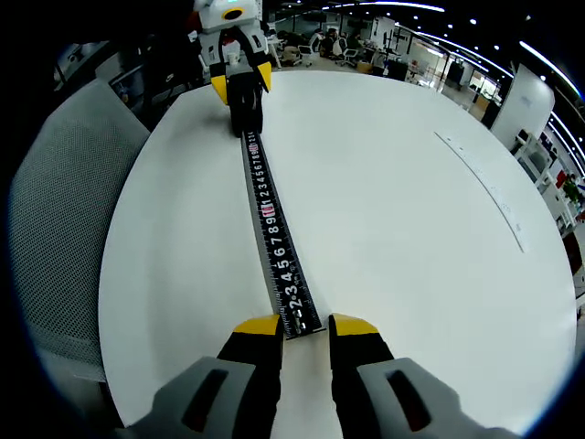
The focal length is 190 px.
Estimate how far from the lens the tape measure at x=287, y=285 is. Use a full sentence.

The range from the camera to the tape measure at x=287, y=285 is 5 in.

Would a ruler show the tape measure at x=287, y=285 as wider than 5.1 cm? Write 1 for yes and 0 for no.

0

